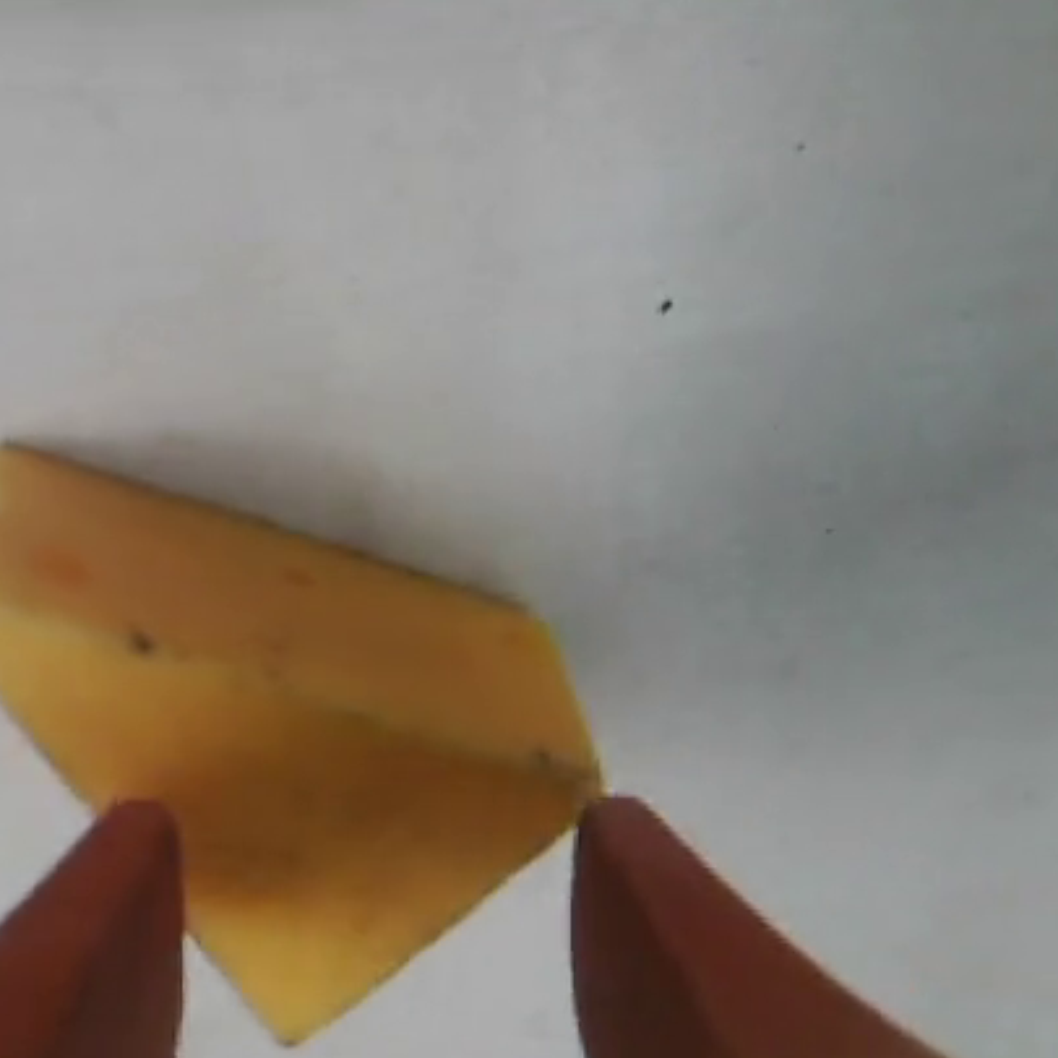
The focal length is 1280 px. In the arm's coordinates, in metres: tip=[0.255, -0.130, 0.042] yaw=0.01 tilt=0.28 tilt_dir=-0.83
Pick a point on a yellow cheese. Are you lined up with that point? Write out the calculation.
Yellow cheese: at (358, 733)
Spot straight below the gripper: (359, 820)
Error right in the image ≈ 0.000 m
Error up in the image ≈ 0.011 m
Image right, in the arm's axes = (cos(yaw), sin(yaw)) = (cos(0.01), sin(0.01)) = (1.000, 0.010)
Image up, in the arm's axes = (-sin(yaw), cos(yaw)) = (-0.010, 1.000)
Move = error right · image right + error up · image up = 0.000 · (1.000, 0.010) + 0.011 · (-0.010, 1.000) = (0.000, 0.011) m
Goal = tip + move = (0.255, -0.130) + (0.000, 0.011) = (0.255, -0.119) m
Distance to move = √(0.000² + 0.011²) = 0.011 m
Lined up (within 0.02 m)? 0.011 < 0.02, so yes
